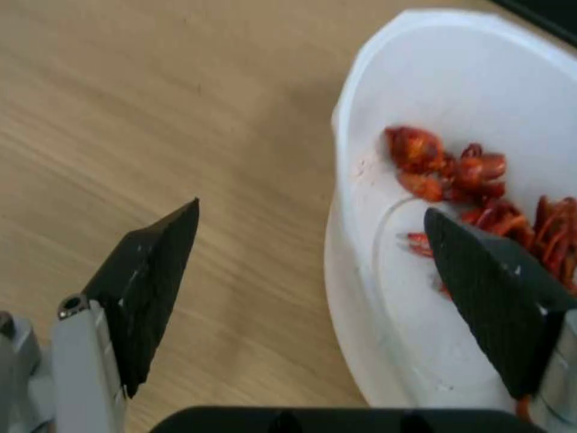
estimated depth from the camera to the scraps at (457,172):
236 millimeters
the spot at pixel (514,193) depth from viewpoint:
232 millimeters
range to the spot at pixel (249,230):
220 millimeters
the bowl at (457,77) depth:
212 millimeters
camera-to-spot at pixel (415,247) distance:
232 millimeters
